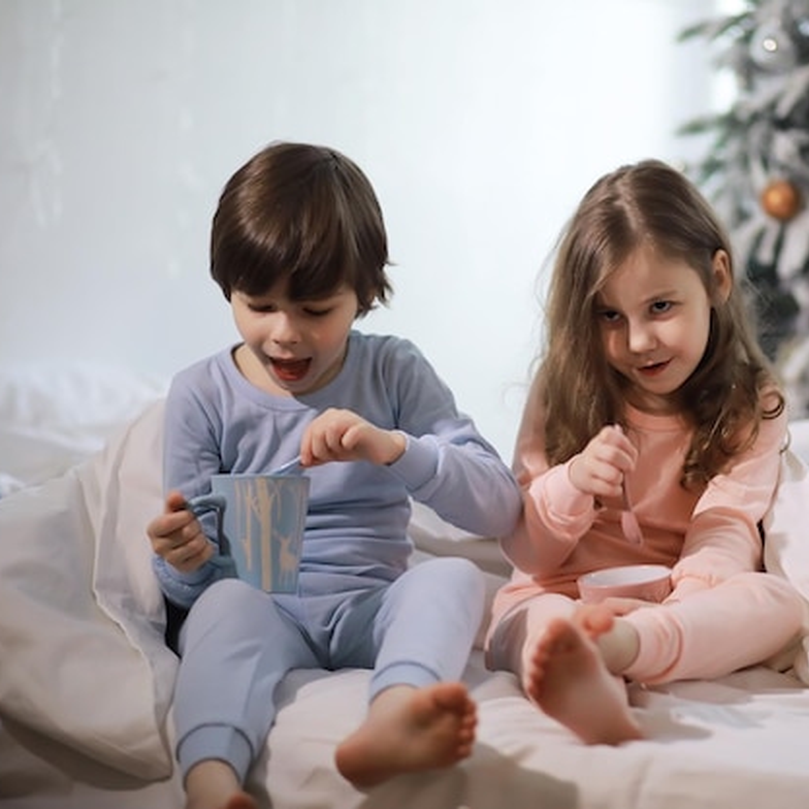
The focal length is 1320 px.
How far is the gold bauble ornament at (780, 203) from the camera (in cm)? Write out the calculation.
Opposite edges: (781, 178), (781, 222)
True size ≈ 10.7 cm
Apparent size = 222 - 178 = 44 px
Depth = focal length × true size / apparent size = 1320 × 10.7 / 44 = 321.0 cm
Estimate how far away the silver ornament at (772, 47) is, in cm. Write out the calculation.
Opposite edges: (772, 24), (772, 71)
True size ≈ 11.8 cm
Apparent size = 71 - 24 = 47 px
Depth = focal length × true size / apparent size = 1320 × 11.8 / 47 = 331.4 cm
